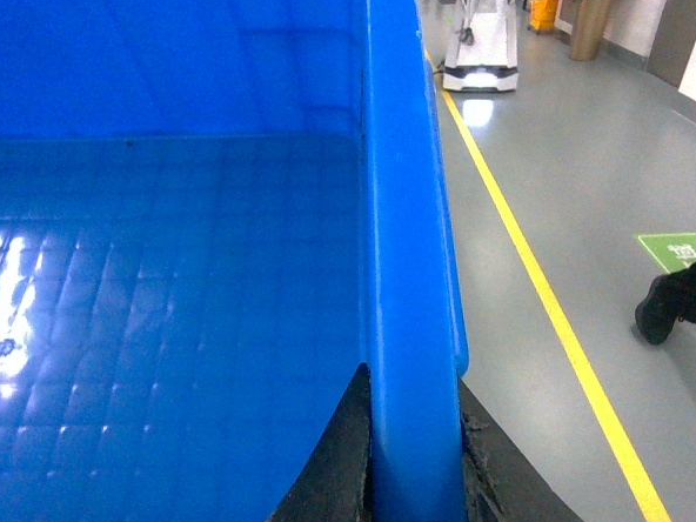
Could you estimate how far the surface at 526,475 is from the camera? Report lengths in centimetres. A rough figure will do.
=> 7 centimetres
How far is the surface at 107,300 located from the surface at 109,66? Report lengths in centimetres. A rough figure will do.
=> 14 centimetres
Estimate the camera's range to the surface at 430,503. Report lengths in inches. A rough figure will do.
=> 3 inches
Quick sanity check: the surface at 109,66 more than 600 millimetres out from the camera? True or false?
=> False
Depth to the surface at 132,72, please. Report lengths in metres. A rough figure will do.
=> 0.28 metres
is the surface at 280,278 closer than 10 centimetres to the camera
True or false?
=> False
